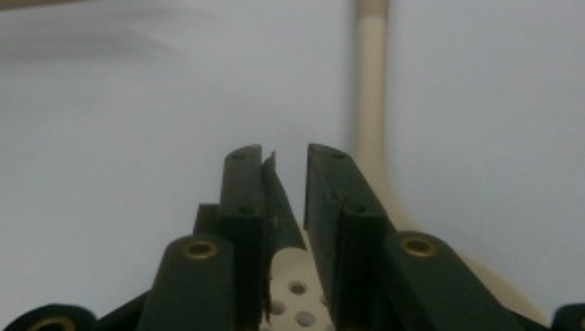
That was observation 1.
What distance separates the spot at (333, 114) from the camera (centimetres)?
approx. 22 cm
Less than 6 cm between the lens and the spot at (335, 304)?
no
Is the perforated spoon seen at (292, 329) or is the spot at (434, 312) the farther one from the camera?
the perforated spoon seen at (292, 329)
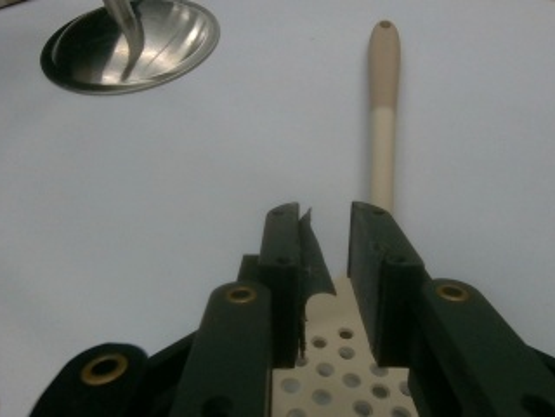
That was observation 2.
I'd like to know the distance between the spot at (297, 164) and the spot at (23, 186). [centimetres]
approx. 17 cm
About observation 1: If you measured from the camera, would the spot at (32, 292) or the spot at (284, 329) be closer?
the spot at (284, 329)
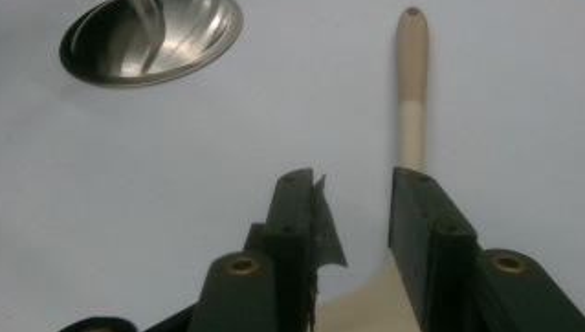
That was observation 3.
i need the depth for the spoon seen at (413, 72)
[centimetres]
approx. 26 cm
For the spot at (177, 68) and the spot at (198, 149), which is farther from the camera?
the spot at (177, 68)
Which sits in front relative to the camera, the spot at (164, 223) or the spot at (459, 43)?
the spot at (164, 223)
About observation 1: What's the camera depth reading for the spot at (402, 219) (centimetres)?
approx. 18 cm
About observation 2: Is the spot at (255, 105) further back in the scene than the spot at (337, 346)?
yes
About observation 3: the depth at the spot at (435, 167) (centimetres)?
approx. 23 cm
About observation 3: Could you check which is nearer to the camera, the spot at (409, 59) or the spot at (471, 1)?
the spot at (409, 59)
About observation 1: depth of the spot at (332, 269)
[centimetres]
approx. 8 cm
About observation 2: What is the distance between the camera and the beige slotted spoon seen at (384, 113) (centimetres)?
approx. 24 cm
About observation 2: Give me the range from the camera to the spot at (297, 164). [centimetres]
approx. 23 cm
